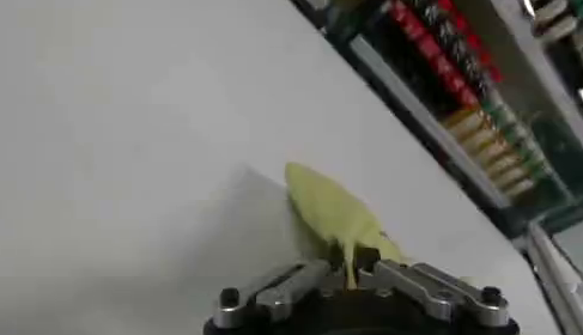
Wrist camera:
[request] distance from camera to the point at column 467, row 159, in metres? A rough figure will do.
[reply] It's 1.26 m away.
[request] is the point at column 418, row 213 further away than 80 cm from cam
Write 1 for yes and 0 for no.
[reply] 0
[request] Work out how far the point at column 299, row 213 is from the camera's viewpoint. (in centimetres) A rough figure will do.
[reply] Looks like 28 cm.
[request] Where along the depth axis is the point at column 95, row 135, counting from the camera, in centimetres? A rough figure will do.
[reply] Approximately 20 cm.
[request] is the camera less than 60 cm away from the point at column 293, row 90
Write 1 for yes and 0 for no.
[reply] 1
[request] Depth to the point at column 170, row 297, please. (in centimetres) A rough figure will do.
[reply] Roughly 18 cm.
